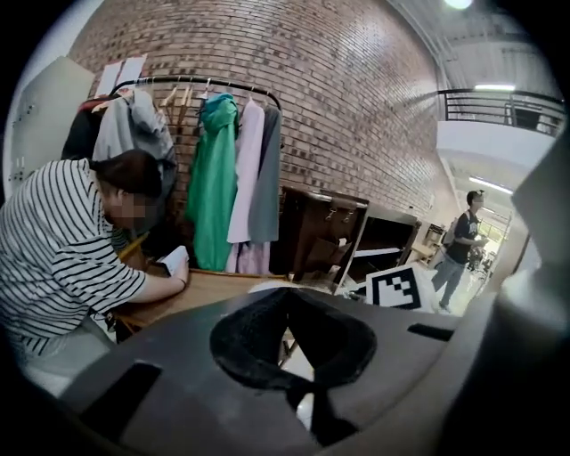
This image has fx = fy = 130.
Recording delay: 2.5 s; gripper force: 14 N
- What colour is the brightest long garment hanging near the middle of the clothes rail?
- Green
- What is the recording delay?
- The recording delay is 2.5 s.
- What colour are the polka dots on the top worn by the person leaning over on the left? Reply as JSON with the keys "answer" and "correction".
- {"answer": null, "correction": "The top has no polka dots; it has dark stripes on white."}
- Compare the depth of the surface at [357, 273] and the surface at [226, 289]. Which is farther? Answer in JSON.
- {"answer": "surface at [357, 273]"}
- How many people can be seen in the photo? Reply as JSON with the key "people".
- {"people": 2}
